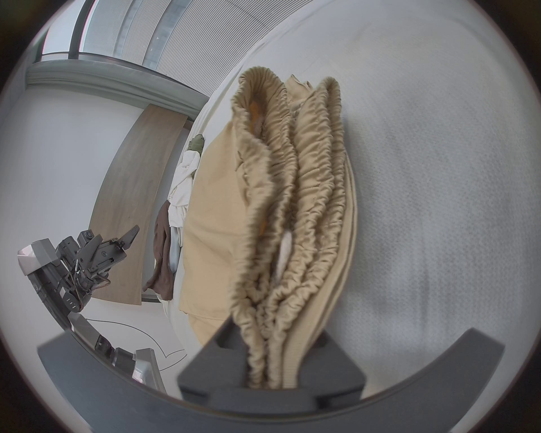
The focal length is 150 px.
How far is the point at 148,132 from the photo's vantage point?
0.816m

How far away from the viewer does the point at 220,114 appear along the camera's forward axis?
0.372m

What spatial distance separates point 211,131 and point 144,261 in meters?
0.835

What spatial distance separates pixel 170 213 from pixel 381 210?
0.451 meters

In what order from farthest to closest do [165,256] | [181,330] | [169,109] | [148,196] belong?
1. [169,109]
2. [148,196]
3. [165,256]
4. [181,330]

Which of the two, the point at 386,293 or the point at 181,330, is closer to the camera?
the point at 386,293

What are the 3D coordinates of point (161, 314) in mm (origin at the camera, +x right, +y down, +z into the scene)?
(-677, 602, 679)

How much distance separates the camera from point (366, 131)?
0.236 feet

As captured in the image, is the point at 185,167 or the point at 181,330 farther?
the point at 185,167

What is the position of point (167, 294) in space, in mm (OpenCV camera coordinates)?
(-287, 213, 328)

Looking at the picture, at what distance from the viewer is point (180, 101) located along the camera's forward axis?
882mm

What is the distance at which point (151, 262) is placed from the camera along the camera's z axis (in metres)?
0.721

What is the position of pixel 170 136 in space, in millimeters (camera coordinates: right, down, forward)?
(-790, -650, 935)

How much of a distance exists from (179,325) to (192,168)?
0.419 metres

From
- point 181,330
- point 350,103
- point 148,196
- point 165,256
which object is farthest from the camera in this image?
point 148,196

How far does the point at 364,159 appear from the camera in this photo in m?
0.074

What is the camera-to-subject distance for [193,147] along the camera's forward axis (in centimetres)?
40.2

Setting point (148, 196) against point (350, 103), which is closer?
point (350, 103)

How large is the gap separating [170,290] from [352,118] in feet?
1.642

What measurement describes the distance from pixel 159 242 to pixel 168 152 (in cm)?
86.4

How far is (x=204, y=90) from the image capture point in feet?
3.031

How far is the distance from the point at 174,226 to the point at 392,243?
0.427 meters

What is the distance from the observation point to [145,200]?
2.504 ft
